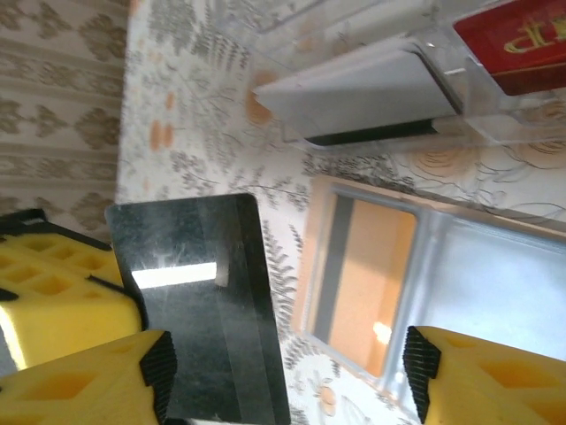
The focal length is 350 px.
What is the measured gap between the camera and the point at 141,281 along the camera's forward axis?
0.387 feet

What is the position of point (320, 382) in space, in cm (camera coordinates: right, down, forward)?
(2.2, 10.6, 21.6)

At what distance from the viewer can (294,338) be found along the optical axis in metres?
0.234

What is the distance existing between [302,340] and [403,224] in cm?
11.2

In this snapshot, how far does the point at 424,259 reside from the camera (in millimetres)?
155

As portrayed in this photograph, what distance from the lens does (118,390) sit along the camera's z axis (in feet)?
0.210

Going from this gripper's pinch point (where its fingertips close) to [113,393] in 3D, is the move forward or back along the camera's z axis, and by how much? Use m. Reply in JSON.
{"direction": "back", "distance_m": 0.031}

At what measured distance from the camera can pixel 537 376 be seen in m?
0.066

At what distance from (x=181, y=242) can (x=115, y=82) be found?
563mm

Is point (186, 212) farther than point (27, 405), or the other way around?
point (186, 212)

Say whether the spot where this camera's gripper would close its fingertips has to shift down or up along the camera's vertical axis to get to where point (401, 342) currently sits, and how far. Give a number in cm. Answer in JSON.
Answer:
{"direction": "down", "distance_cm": 2.7}

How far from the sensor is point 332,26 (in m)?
0.205

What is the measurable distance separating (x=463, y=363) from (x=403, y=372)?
108 mm

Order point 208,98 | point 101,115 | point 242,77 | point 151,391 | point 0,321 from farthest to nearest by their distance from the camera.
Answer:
point 101,115 > point 208,98 > point 242,77 > point 0,321 > point 151,391

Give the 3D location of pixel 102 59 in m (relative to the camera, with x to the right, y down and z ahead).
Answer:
(-0.292, -0.243, 0.545)

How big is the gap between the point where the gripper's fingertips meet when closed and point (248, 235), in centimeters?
3.4

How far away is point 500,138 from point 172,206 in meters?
0.129

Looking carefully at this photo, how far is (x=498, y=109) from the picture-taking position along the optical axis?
13.7cm

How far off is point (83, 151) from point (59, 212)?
0.106 metres

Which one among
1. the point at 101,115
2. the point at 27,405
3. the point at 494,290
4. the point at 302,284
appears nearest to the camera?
the point at 27,405

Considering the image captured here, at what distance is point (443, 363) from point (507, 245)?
0.080m

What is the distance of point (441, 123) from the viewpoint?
13.9 centimetres

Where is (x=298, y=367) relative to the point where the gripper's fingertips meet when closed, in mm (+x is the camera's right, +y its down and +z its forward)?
(7, 69, 138)

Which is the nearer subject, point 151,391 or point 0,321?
point 151,391

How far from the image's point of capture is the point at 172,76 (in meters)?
0.381

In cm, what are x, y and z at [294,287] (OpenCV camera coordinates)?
(0.6, 5.1, 23.3)

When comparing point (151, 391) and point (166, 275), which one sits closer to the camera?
point (151, 391)
